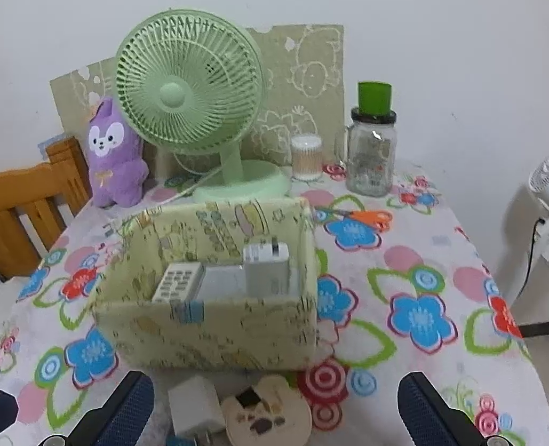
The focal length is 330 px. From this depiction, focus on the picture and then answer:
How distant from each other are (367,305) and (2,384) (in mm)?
482

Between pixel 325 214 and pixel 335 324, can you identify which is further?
pixel 325 214

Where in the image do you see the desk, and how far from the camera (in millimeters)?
[437, 261], 402 millimeters

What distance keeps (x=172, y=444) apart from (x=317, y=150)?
0.507 m

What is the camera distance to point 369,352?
300mm

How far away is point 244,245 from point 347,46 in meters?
0.430

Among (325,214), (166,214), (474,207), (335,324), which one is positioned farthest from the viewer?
(474,207)

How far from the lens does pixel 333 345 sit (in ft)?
1.020

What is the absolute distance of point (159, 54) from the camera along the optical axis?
35.8 cm

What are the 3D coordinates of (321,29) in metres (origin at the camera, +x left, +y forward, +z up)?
(-0.084, 0.529, 0.364)

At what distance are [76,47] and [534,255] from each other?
108.5cm

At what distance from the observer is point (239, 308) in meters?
0.237

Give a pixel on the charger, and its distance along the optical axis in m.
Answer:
(195,410), 0.234 m

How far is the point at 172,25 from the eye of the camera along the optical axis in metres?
0.346

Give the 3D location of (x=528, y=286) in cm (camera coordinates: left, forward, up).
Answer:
(-88.7, 87.9, -17.2)

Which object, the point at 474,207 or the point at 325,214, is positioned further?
the point at 474,207

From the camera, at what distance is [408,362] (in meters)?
0.284

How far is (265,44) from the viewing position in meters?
0.549

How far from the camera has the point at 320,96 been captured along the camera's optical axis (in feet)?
1.978
